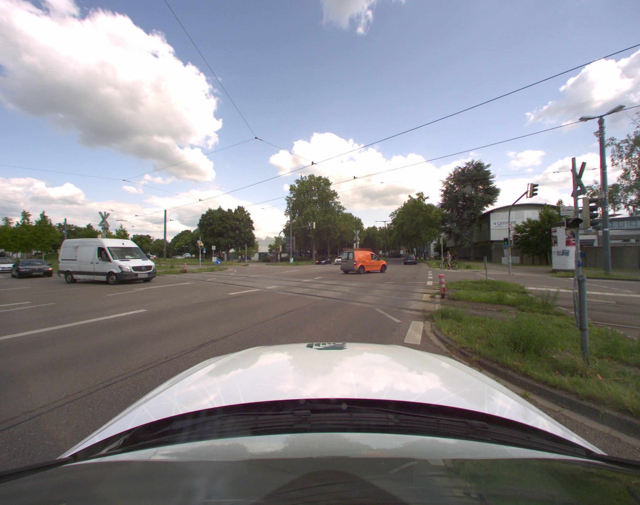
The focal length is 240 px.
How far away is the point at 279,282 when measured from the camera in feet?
45.1

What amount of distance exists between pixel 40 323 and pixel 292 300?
5.93 meters

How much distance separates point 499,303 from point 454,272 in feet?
44.1

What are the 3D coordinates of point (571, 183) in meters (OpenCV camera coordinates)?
(9.68, -2.60, 9.21)

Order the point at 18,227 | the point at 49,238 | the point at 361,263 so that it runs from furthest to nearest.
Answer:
the point at 18,227, the point at 49,238, the point at 361,263

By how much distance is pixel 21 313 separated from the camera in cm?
654

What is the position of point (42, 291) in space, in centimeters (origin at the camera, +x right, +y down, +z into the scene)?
(-1238, 173, 1109)

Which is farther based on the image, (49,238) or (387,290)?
(49,238)

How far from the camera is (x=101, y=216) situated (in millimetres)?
20574

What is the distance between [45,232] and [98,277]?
89.1ft

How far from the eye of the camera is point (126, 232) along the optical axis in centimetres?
4073

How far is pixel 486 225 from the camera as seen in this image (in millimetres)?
43821

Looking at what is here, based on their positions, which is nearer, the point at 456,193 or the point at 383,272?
the point at 383,272

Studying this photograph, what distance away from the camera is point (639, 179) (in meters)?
20.7

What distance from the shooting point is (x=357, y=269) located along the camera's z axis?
18110mm

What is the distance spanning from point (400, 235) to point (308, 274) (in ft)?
172

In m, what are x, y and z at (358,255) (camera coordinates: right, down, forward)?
(2.88, 0.22, 18.23)

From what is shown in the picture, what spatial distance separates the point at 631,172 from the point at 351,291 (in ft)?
99.2

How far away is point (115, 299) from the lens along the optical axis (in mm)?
8437

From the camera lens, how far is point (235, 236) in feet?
174

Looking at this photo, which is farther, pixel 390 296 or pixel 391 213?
pixel 391 213

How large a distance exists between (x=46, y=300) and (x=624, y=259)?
4252cm

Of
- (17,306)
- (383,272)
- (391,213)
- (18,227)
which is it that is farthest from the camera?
(391,213)
